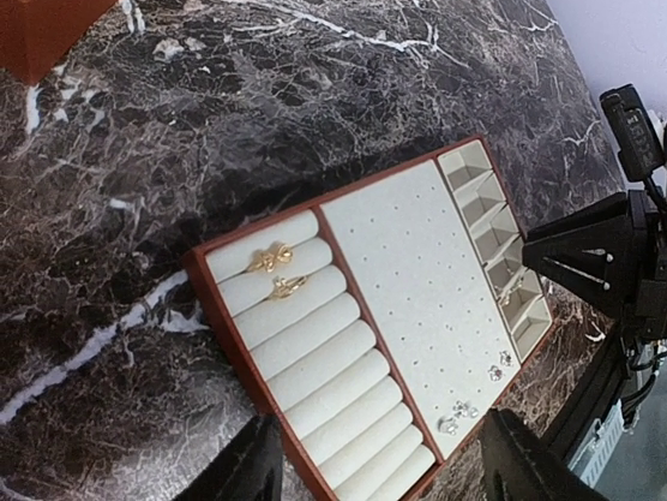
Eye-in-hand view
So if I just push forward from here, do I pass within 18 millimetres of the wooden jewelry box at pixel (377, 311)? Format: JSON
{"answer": false}
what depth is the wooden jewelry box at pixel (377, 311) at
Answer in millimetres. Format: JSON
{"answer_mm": 188}
